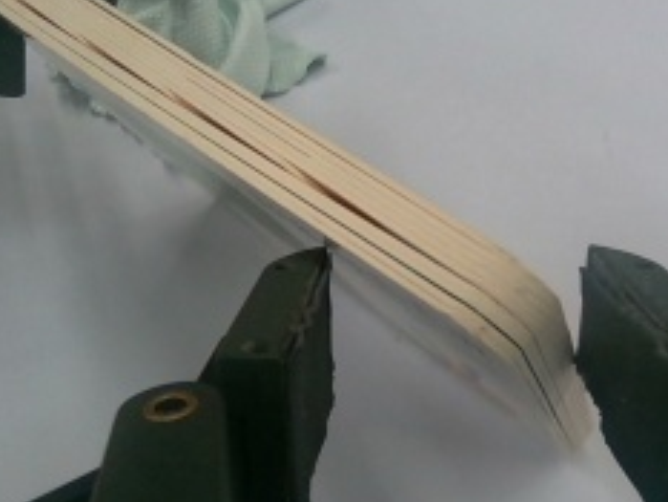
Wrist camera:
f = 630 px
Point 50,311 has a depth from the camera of 25.2 centimeters.
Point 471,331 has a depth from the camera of 8.5 centimeters.
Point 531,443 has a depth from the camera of 18.5 centimeters.
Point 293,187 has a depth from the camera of 9.7 centimeters.
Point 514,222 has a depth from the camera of 24.4 centimeters.
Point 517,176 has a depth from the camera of 26.0 centimeters.
